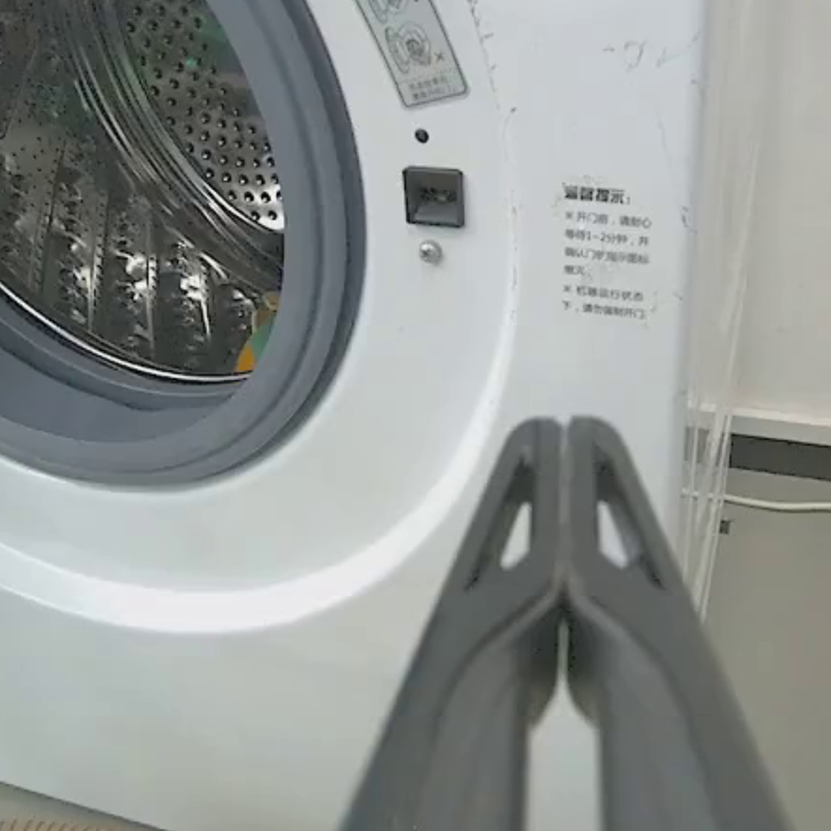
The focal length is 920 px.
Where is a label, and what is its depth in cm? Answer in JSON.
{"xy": [610, 234], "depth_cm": 31.0}
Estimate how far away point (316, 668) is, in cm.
47.4
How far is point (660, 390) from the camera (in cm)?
33.4
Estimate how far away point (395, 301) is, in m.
0.373
